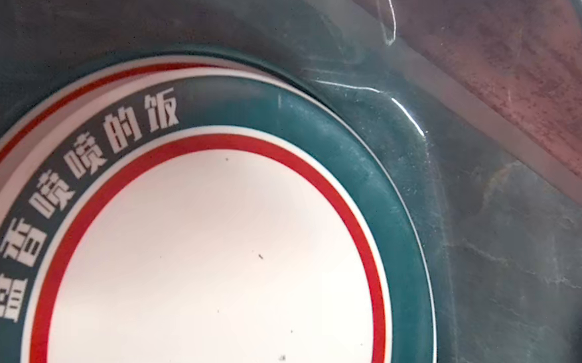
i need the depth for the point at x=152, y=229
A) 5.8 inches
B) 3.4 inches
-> A
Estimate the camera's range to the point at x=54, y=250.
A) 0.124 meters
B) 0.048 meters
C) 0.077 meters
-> A
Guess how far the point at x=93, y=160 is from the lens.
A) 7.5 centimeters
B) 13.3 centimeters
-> B
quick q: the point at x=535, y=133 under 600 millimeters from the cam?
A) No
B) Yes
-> B
